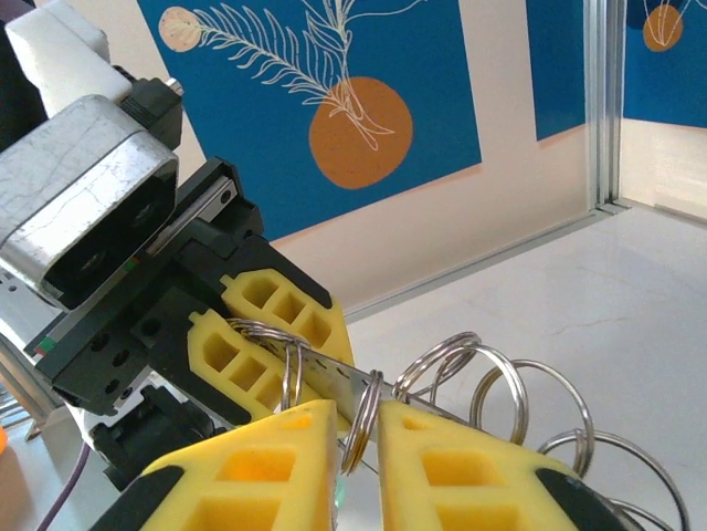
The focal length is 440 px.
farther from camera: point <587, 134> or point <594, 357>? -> point <587, 134>
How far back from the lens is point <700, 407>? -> approx. 39.6 cm
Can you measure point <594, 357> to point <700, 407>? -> approx. 10.0 cm
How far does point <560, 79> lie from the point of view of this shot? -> approx. 70.7 cm
